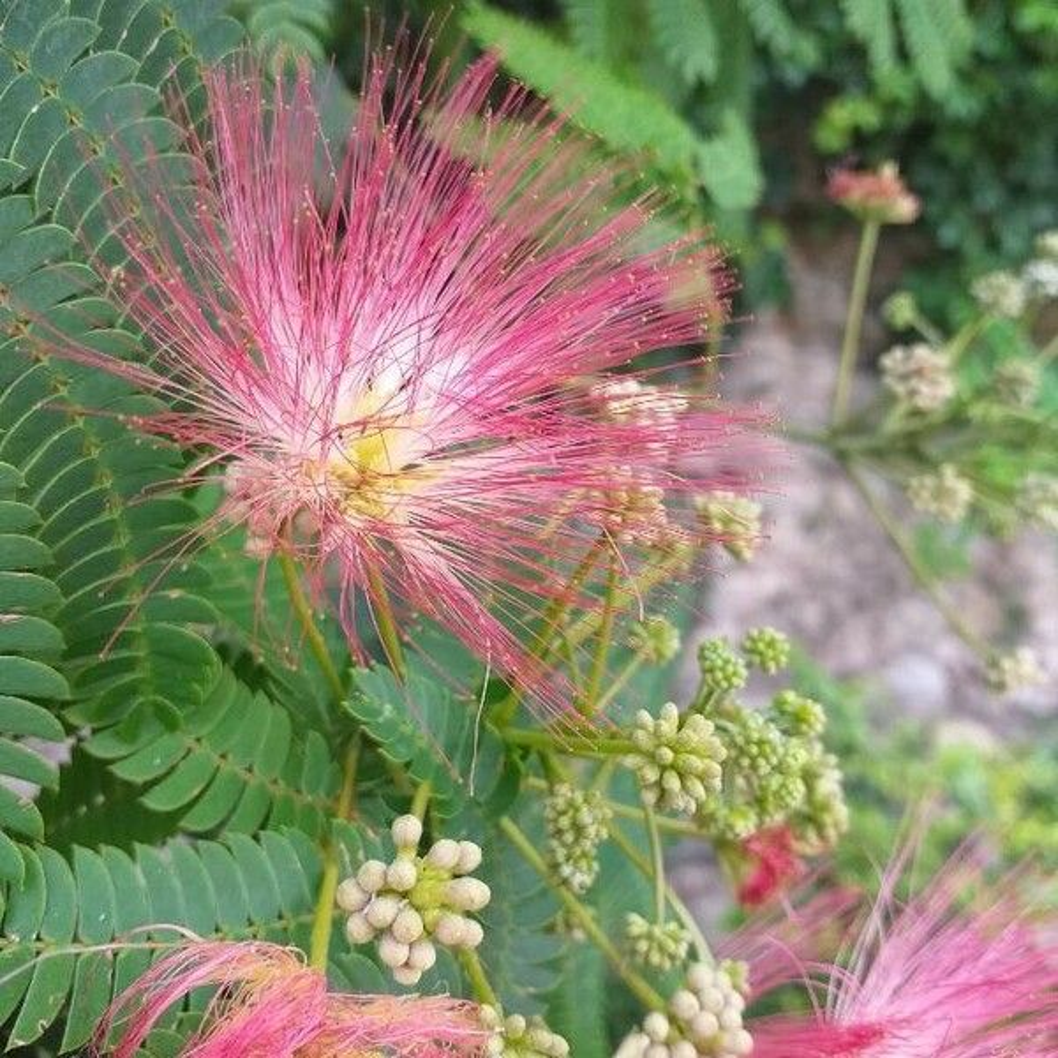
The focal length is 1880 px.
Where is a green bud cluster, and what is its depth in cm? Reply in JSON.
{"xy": [778, 774], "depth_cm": 15.2}
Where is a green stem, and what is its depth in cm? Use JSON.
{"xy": [332, 868], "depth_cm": 14.4}
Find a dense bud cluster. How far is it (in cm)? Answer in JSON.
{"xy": [415, 901], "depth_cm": 13.6}
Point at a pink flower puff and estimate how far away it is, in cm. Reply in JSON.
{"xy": [420, 342], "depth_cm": 15.1}
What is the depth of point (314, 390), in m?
0.150
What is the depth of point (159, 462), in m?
0.145
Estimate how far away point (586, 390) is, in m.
0.151
